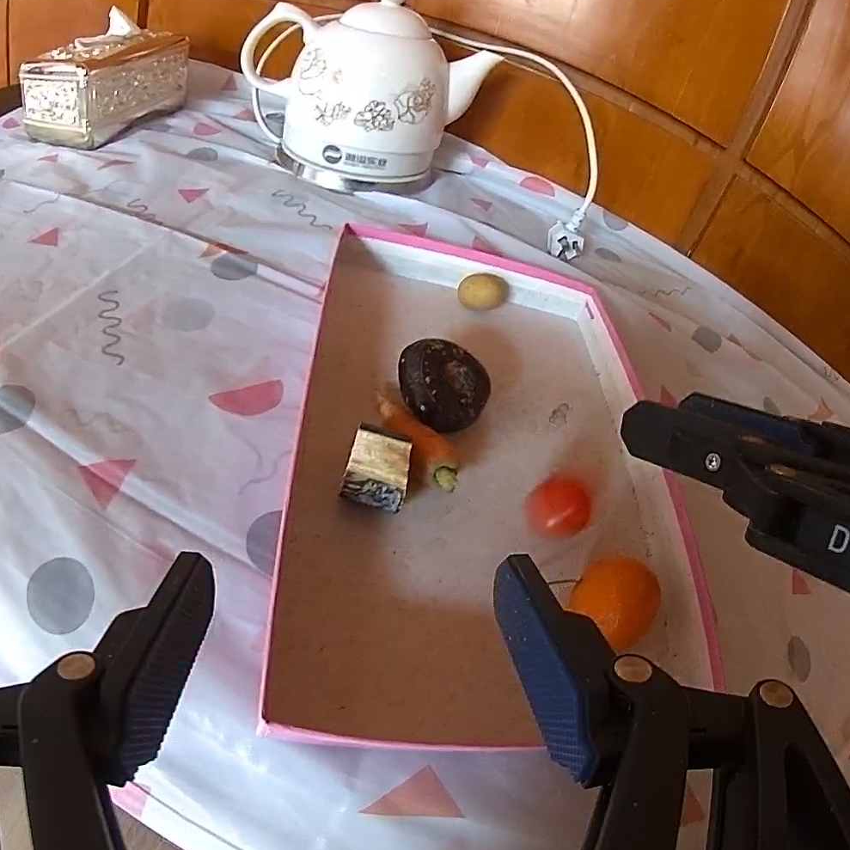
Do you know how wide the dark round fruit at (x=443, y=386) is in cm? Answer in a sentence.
The dark round fruit at (x=443, y=386) is roughly 4.9 centimeters across.
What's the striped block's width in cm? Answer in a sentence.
For the striped block, the width is 2.5 centimeters.
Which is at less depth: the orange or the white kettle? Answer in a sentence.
Comparing the orange with the white kettle, the nearer to the camera is the orange.
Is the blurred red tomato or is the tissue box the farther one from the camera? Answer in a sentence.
Between the blurred red tomato and the tissue box, the greater distance from the camera belongs to the tissue box.
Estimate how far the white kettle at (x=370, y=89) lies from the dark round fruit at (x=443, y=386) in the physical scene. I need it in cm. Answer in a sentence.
The distance from the dark round fruit at (x=443, y=386) to the white kettle is 28.5 centimeters.
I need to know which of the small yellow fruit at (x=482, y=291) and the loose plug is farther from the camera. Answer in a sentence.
Between the small yellow fruit at (x=482, y=291) and the loose plug, the object deeper in the scene is the loose plug.
